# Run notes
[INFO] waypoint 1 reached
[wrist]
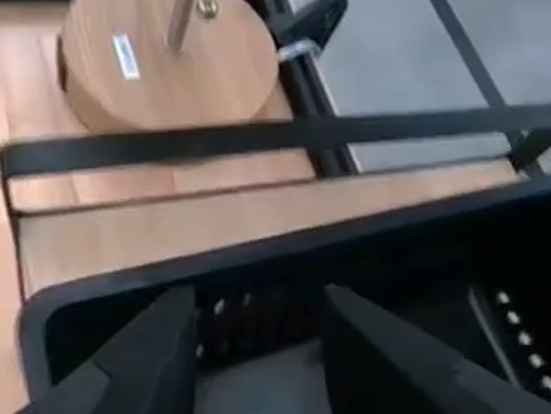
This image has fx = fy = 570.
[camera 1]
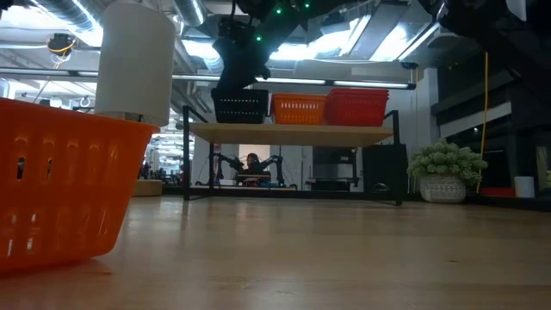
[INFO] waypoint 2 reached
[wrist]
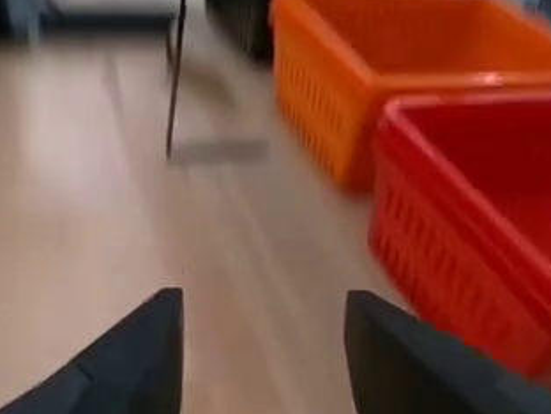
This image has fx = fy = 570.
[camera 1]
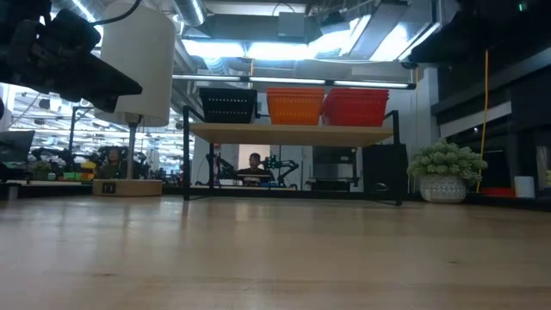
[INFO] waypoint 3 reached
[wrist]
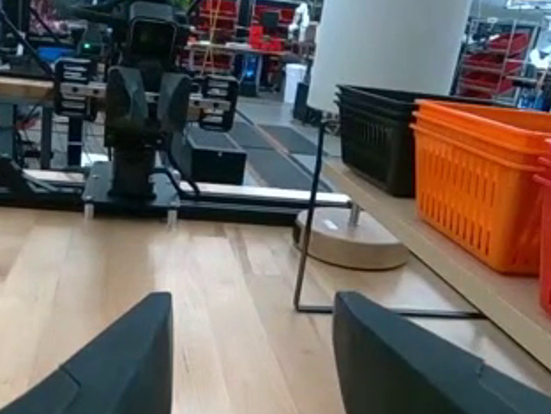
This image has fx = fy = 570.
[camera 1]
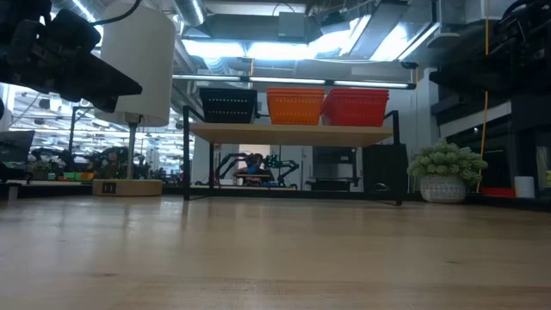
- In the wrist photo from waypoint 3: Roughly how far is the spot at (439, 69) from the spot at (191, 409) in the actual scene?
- 42.3 cm
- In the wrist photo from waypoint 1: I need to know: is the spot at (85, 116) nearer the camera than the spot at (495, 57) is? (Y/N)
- Y
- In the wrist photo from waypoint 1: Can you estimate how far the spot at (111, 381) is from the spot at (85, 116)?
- 31.3 cm
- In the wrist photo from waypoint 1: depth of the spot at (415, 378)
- 7.4 cm
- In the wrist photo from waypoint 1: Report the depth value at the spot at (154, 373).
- 7.0 cm
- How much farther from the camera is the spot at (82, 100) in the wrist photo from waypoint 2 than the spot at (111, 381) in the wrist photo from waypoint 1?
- 53.0 cm
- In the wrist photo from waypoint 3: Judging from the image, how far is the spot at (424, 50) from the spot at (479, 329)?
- 28.1 cm
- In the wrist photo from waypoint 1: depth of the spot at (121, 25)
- 36.6 cm
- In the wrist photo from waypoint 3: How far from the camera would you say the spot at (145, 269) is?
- 58.9 cm
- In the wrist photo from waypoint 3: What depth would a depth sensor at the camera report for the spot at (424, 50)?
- 59.8 cm
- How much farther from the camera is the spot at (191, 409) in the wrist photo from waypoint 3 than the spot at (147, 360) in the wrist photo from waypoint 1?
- 30.5 cm
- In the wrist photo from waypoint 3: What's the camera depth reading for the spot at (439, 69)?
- 61.3 cm
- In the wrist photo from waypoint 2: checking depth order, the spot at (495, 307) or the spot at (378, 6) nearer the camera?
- The spot at (495, 307)
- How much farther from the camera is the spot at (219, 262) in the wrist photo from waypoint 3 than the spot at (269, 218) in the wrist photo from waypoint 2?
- 12.7 cm
